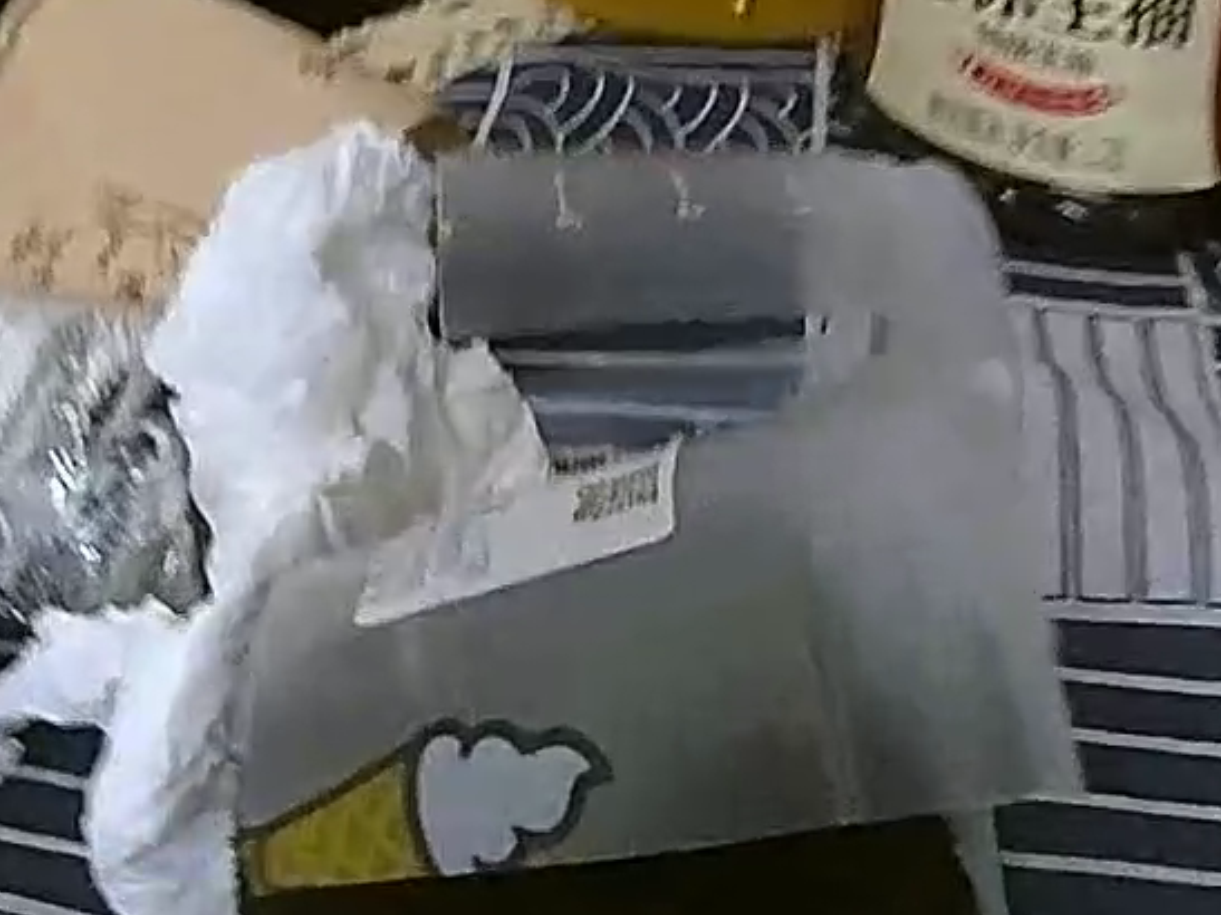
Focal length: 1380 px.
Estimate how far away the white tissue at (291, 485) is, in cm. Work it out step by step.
True span ~ 7.8 cm
Edges: (83, 829), (432, 255)
Span in pixels = sqrt((432 - 83)**2 + (829 - 255)**2) = 672 px
Distance = focal length * true span / span in pixels = 1380 * 7.8 / 672 = 16.0 cm
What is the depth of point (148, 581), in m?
0.184
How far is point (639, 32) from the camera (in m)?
0.307
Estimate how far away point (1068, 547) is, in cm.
20.3
